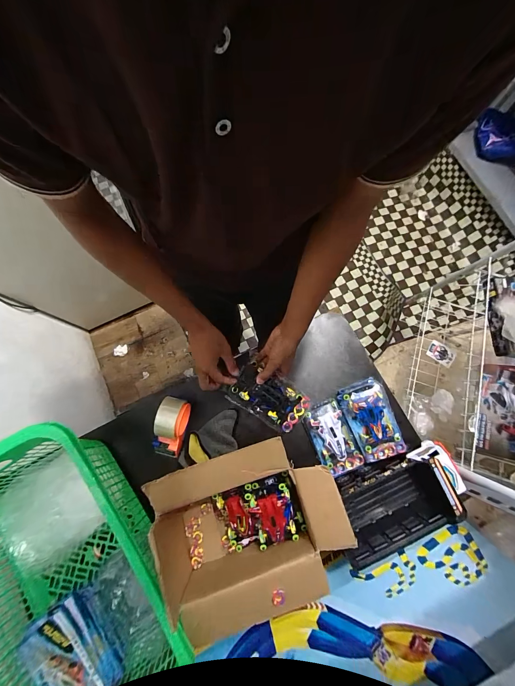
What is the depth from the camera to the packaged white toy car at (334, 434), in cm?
68.2
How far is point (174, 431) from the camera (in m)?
0.62
